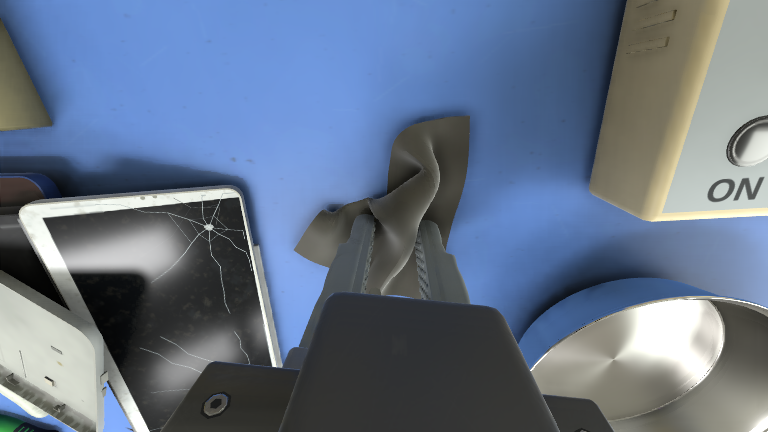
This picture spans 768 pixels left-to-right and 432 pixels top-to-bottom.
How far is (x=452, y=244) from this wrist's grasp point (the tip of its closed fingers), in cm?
3.6

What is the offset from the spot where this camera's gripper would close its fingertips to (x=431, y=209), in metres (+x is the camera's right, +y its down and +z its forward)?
(0.021, -0.012, -0.005)

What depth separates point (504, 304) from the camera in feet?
0.619

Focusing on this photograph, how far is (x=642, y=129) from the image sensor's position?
0.114 m

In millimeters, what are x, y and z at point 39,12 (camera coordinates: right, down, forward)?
(-164, -97, 135)

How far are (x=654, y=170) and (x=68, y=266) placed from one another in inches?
10.78

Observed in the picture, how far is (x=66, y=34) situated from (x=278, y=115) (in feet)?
0.348

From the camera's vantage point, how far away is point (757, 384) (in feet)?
0.546

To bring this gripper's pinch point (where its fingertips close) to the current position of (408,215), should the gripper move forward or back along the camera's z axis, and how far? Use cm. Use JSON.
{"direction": "back", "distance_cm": 2.9}

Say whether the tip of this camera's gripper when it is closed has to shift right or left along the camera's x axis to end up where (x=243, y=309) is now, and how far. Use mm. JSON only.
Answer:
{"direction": "left", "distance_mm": 98}

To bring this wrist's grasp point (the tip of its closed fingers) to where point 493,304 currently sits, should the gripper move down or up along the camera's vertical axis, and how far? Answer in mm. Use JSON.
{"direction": "down", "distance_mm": 51}

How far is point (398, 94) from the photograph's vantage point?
0.465ft

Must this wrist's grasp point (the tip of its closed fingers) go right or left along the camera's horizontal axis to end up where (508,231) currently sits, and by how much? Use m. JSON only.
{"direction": "right", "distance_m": 0.067}

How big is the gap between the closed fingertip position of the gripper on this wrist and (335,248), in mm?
38

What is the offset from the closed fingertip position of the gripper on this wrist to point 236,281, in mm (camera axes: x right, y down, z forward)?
(-99, 32, 8)

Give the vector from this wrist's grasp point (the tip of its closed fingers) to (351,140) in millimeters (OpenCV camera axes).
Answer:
(-24, -49, -17)

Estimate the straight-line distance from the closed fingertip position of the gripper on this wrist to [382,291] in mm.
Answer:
40

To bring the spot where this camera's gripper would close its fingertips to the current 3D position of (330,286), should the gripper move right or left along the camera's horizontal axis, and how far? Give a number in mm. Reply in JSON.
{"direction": "left", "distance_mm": 26}

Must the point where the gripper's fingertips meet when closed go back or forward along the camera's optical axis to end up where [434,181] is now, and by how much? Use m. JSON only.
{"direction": "back", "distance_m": 0.032}

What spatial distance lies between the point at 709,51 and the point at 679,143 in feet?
0.095
